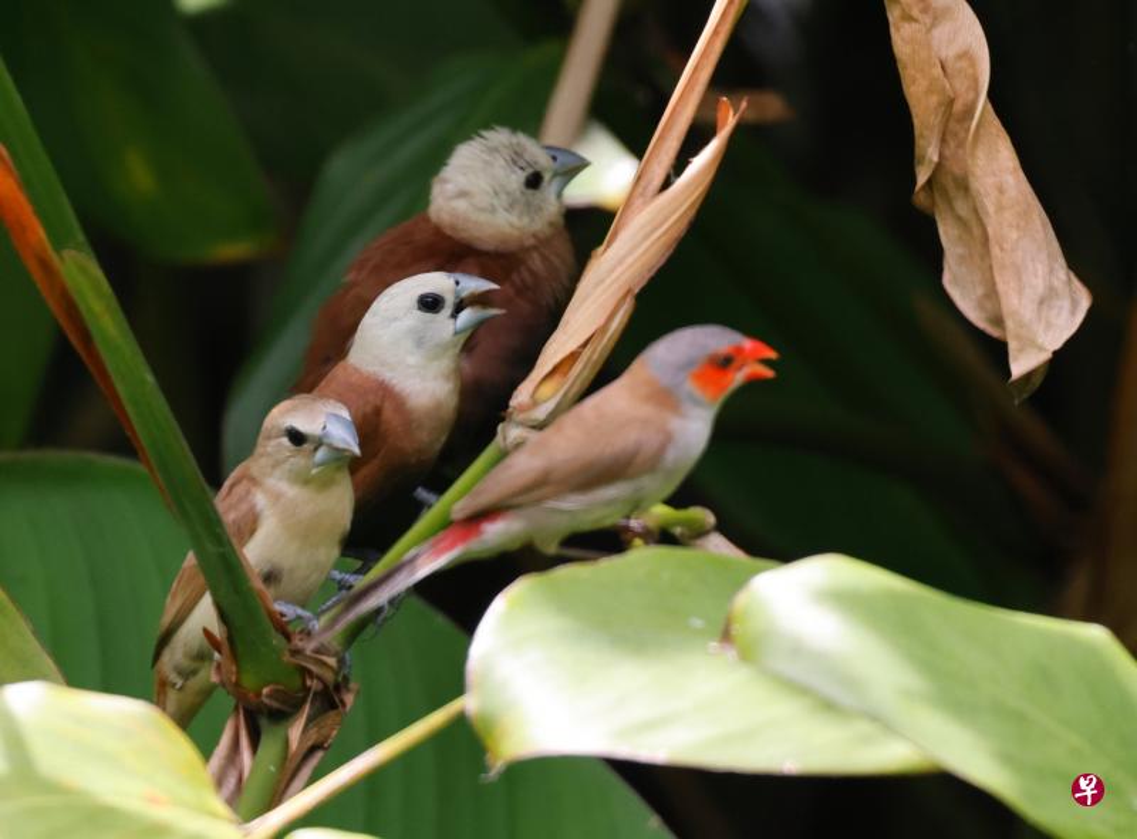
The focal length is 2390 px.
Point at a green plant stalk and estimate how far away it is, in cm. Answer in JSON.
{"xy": [181, 481], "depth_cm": 41.9}
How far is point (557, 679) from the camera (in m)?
0.384
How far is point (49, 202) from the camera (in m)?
0.418
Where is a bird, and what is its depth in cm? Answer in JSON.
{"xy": [586, 461], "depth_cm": 40.7}
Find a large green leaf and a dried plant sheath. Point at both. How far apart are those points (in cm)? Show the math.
Large green leaf: pixel (650, 676), depth ≈ 39.1 cm
Dried plant sheath: pixel (616, 285), depth ≈ 41.4 cm
Gap across the image ≈ 6.6 cm
Depth gap = 41.4 - 39.1 = 2.3 cm
Distance = √(gap across the image² + depth gap²) = √(6.6² + 2.3²) = 7.0 cm
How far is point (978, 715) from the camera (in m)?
0.394
